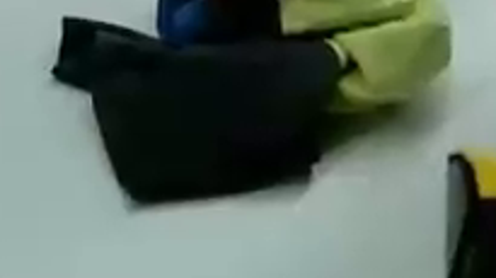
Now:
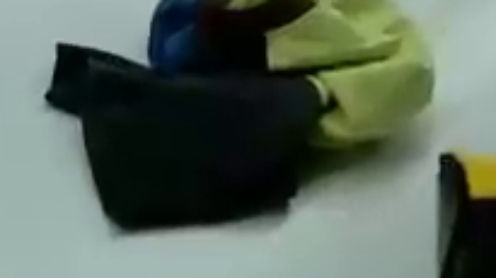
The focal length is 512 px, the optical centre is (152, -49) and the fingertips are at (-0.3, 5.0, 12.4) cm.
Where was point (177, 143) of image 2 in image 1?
[192, 112]
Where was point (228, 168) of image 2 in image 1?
[245, 136]
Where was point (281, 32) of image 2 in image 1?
out of view
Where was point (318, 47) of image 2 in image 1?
[332, 8]
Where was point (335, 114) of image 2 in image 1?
[354, 76]
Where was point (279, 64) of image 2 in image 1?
[294, 27]
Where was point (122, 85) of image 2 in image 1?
[133, 57]
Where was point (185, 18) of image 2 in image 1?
out of view
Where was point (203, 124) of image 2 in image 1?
[218, 90]
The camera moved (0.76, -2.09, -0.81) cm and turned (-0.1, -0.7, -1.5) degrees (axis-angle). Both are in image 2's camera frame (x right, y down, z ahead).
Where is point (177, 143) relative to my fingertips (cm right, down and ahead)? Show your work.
Same point in image 1: (192, 112)
Lens distortion: too large to triangulate
Depth: about 27.0 cm
Right of the camera: about 1.4 cm
Down from the camera: about 10.7 cm
Offset = (right, down, depth) - fingertips = (1.4, 10.7, 27.0) - (-0.3, 5.0, 12.4) = (1.7, 5.7, 14.6) cm
Between the fingers? no
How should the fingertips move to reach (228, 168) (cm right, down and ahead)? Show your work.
Same point in image 1: (245, 136)
Lens distortion: too large to triangulate
Depth: about 25.5 cm
Right of the camera: about 4.1 cm
Down from the camera: about 11.6 cm
Offset = (right, down, depth) - fingertips = (4.1, 11.6, 25.5) - (-0.3, 5.0, 12.4) = (4.4, 6.6, 13.1) cm
Between the fingers? no
